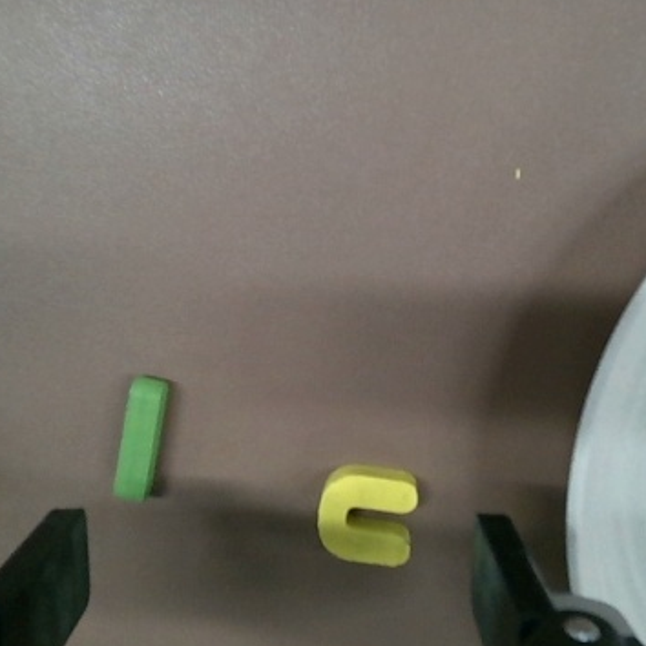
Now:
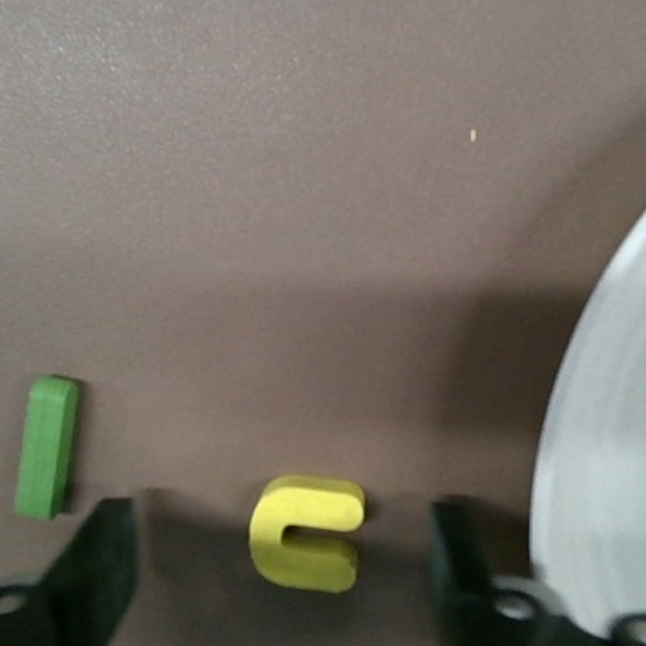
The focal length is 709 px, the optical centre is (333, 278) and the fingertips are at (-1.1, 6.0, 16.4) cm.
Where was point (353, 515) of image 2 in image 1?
[408, 499]
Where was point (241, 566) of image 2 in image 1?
[310, 543]
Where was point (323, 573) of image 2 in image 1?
[382, 550]
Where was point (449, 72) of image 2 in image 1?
[497, 118]
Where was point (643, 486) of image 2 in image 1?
out of view
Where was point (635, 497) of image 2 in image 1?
out of view
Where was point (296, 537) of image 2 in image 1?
[358, 518]
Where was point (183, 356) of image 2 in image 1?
[260, 360]
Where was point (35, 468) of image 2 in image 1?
[132, 456]
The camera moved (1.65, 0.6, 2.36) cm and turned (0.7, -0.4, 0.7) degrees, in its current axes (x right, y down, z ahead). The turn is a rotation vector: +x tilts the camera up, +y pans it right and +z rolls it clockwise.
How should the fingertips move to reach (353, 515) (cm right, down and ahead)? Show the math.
Same point in image 1: (408, 499)
Lens distortion: small
With the camera's turn undone = (408, 499) rotated by (-0.7, 0.4, -0.7) degrees = (416, 508)
Parallax in x = 416 - 353 = 63 px
Pixels from centre = 416 - 333 = 83 px
Depth = (focal length * move right - pixels from centre * move ahead) / parallax = (709 * 1.65 - 83 * 2.36) / 63 = (1169.85 - 195.88) / 63 = 973.97 / 63 = 15.5 cm
Right of the camera = (x - centre x) * depth / focal length = (353 - 333) * 15.5 / 709 = 0.4 cm
Down from the camera = (y - centre y) * depth / focal length = (515 - 278) * 15.5 / 709 = 5.2 cm
Offset = (right, down, depth) - fingertips = (0.4, 5.2, 15.5) - (-1.1, 6.0, 16.4) = (1.5, -0.8, -0.9) cm
Is that point where the fingertips would close? yes
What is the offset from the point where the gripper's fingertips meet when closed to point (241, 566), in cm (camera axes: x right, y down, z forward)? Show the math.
Same point in image 1: (310, 543)
Lens distortion: small
With the camera's turn undone = (310, 543) rotated by (-0.7, 0.4, -0.7) degrees = (318, 553)
Parallax in x = 318 - 241 = 77 px
Pixels from centre = 318 - 333 = -15 px
Depth = (focal length * move right - pixels from centre * move ahead) / parallax = (709 * 1.65 - (-15) * 2.36) / 77 = (1169.85 - (-35.4)) / 77 = 1205.25 / 77 = 15.7 cm
Right of the camera = (x - centre x) * depth / focal length = (241 - 333) * 15.7 / 709 = -2.0 cm
Down from the camera = (y - centre y) * depth / focal length = (566 - 278) * 15.7 / 709 = 6.4 cm
Offset = (right, down, depth) - fingertips = (-2.0, 6.4, 15.7) - (-1.1, 6.0, 16.4) = (-0.9, 0.4, -0.7) cm
Is that point where the fingertips would close? yes
